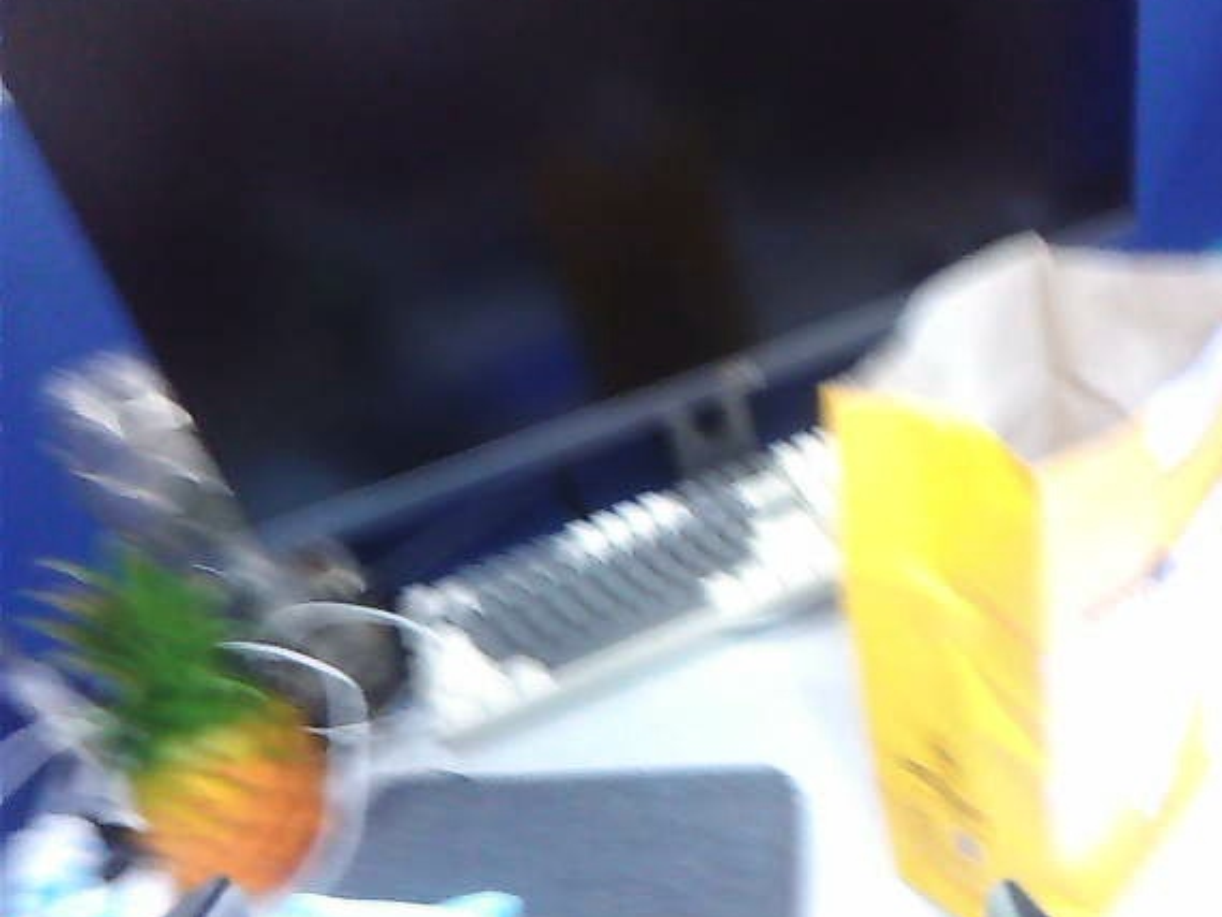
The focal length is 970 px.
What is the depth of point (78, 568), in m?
0.69
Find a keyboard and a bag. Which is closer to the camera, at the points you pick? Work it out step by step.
Keyboard: at (574, 608), depth ≈ 67.5 cm
Bag: at (1042, 434), depth ≈ 45.2 cm
Depths: 45.2 < 67.5
Closer to the camera: bag
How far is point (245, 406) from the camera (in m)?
0.53
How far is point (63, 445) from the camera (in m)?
0.57
